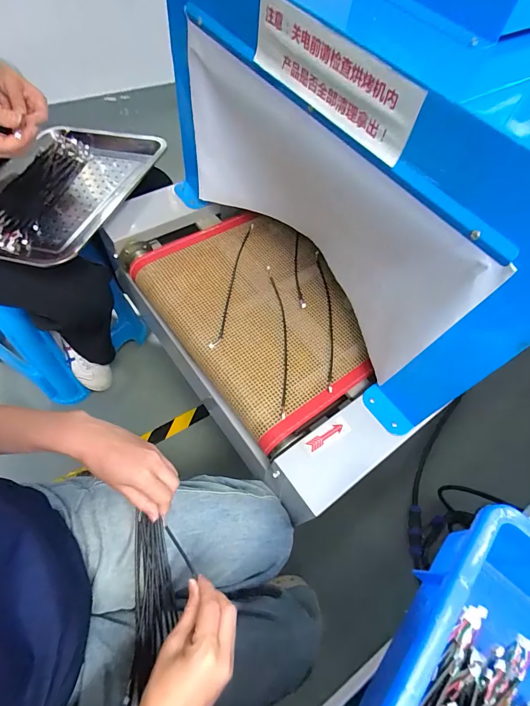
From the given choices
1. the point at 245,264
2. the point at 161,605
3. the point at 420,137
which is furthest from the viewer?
the point at 245,264

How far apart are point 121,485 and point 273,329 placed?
31.0 cm

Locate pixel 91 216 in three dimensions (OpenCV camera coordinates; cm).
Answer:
(-30.6, -24.1, 64.3)

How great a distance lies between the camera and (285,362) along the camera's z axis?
21.09 inches

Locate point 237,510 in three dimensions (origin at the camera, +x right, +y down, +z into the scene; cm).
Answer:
(-3.9, 21.9, 48.5)

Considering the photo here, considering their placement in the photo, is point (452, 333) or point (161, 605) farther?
point (161, 605)

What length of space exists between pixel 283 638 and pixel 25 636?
30.6 centimetres

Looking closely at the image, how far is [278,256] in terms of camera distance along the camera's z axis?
2.111ft

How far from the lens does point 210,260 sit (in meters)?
0.632

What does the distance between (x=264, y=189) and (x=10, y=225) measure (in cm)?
42.8

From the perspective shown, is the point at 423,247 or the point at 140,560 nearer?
the point at 423,247

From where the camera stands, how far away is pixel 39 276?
608mm

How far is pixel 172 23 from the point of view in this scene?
53.6cm

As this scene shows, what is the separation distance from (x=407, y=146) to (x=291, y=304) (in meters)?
0.305

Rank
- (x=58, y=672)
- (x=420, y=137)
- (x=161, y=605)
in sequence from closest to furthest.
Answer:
(x=420, y=137) → (x=58, y=672) → (x=161, y=605)

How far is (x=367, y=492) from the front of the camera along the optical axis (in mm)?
1078

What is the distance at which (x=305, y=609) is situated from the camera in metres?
0.535

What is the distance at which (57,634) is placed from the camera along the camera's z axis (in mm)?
350

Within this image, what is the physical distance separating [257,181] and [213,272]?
0.160 m

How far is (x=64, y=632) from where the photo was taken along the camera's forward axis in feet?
1.185

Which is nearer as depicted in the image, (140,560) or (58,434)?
(58,434)

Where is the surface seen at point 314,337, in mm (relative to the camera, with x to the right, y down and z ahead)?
(79, -24, 567)

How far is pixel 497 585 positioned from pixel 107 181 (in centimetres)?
84.3
